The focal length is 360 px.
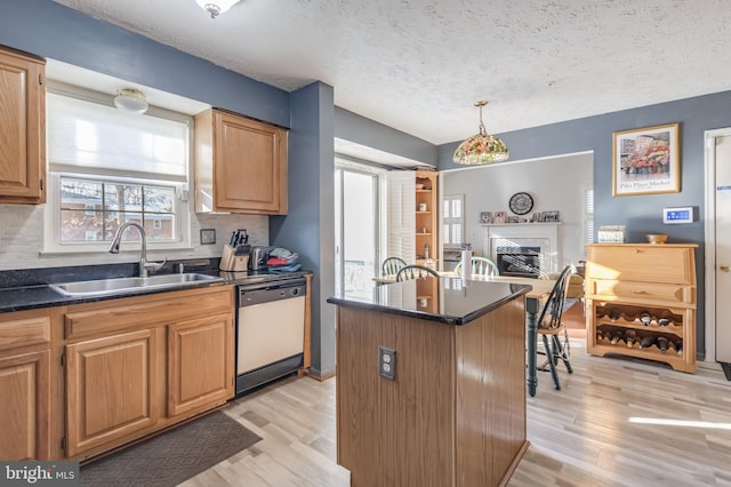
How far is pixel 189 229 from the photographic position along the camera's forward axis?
2891 mm

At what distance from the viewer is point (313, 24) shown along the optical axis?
85.2 inches

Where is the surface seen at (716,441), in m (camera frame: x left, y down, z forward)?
(-1.99, 1.12, 2.04)

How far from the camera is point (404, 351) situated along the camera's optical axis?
4.54ft

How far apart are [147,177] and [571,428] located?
10.9 feet

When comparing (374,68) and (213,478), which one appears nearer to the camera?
(213,478)

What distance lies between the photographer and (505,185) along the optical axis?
8.47 metres

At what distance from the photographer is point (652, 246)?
3.17m

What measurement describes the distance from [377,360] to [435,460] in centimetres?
41

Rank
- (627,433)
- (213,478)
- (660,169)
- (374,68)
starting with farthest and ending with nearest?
(660,169), (374,68), (627,433), (213,478)

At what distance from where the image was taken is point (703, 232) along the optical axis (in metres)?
3.28

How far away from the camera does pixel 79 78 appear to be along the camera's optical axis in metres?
2.20

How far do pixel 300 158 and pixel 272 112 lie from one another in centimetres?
45

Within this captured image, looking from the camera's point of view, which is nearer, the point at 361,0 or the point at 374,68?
the point at 361,0

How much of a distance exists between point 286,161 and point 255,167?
1.07 ft

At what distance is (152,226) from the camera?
273 centimetres

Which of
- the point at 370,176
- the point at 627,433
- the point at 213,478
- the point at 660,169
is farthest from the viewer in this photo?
the point at 370,176

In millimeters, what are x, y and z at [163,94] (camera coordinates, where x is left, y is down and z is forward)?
(1380, -1020, 2461)

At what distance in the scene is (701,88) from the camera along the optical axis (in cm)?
313

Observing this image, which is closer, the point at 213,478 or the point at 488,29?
the point at 213,478

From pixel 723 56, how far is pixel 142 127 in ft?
13.8

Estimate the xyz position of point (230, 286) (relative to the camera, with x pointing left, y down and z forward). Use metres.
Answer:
(0.92, 0.29, 2.46)

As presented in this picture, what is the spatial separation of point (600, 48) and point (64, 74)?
135 inches
